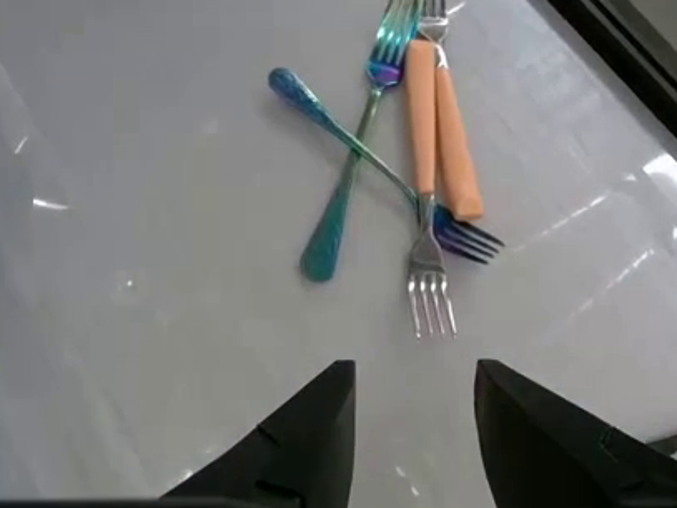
- To crop this photo so the orange-handled fork at (453, 147) stays in but the teal fork at (326, 245) is cut off, which side should I trim from, left or right?
- left
- Does nudging the teal fork at (326, 245) on its right side, as the camera sees it, move it farther or closer, relative to the orange-handled fork at (453, 147)?
- farther
